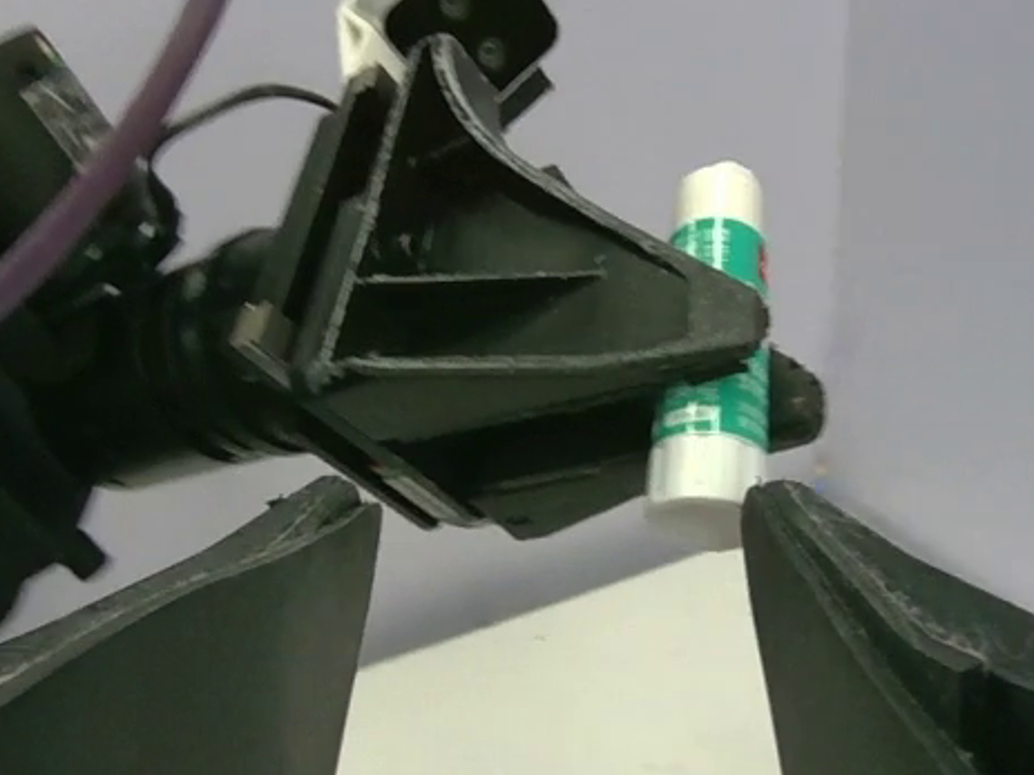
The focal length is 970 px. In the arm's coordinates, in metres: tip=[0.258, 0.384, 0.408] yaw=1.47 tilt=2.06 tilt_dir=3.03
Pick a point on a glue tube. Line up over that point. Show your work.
Glue tube: at (711, 418)
Going straight down, the gripper lands: below the image
Gap right in the image ≈ 0.025 m
Gap up in the image ≈ 0.012 m
Image right, in the arm's axes = (cos(yaw), sin(yaw)) = (cos(1.47), sin(1.47)) = (0.101, 0.995)
Image up, in the arm's axes = (-sin(yaw), cos(yaw)) = (-0.995, 0.101)
Move = gap right * image right + gap up * image up = 0.025 * (0.101, 0.995) + 0.012 * (-0.995, 0.101) = (-0.009, 0.026) m
New position = tip + move = (0.258, 0.384) + (-0.009, 0.026) = (0.249, 0.410) m
Distance to move = sqrt((-0.009)^2 + 0.026^2) = 0.028 m
Already lined up (within 0.02 m)? 0.028 >= 0.02, so no
